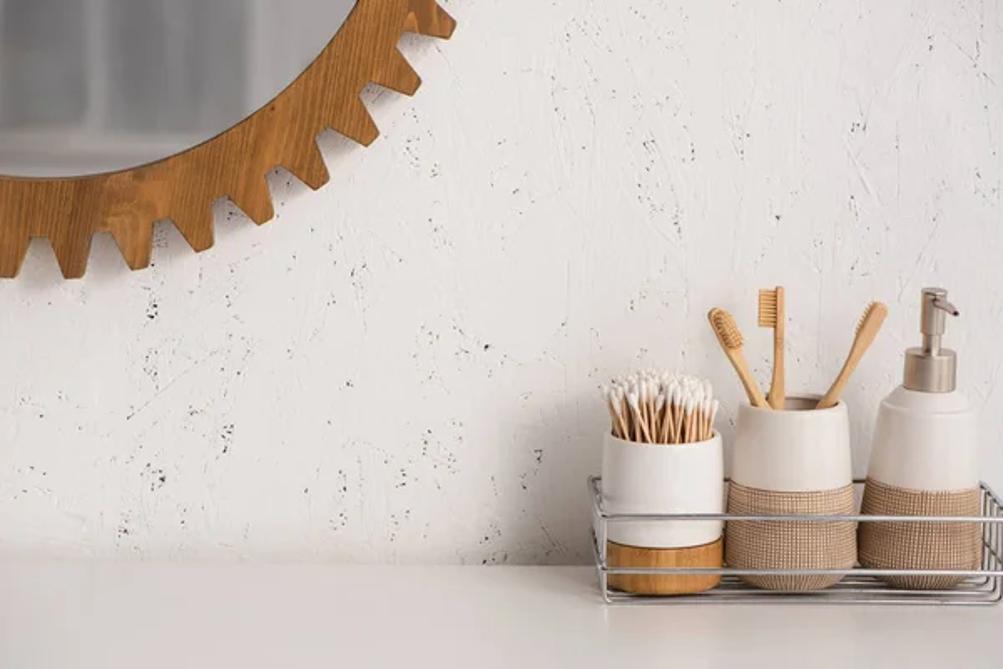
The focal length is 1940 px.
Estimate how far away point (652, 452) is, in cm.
111.4
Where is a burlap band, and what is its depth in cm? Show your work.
Location: (789, 536)
Opposite edges: (726, 532), (855, 541)
Size in pixels = sqrt((855 - 726)**2 + (541 - 532)**2) = 129 px
Actual size ~ 7.5 cm
Distance = focal length * actual size / size in pixels = 1940 * 7.5 / 129 = 112.8 cm
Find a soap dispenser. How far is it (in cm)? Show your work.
Location: (925, 465)
Opposite edges: (918, 589), (935, 288)
Size in pixels = sqrt((935 - 918)**2 + (589 - 288)**2) = 301 px
Actual size ~ 17.5 cm
Distance = focal length * actual size / size in pixels = 1940 * 17.5 / 301 = 112.8 cm
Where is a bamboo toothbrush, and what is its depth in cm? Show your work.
Location: (778, 326)
Opposite edges: (771, 290), (779, 408)
Size in pixels = sqrt((779 - 771)**2 + (408 - 290)**2) = 118 px
Actual size ~ 7.1 cm
Distance = focal length * actual size / size in pixels = 1940 * 7.1 / 118 = 116.7 cm
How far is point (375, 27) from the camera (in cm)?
114.8
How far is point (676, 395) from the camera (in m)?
1.115
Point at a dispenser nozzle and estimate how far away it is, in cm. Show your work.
Location: (931, 353)
Opposite edges: (928, 392), (936, 288)
Size in pixels = sqrt((936 - 928)**2 + (392 - 288)**2) = 104 px
Actual size ~ 6.0 cm
Distance = focal length * actual size / size in pixels = 1940 * 6.0 / 104 = 111.9 cm
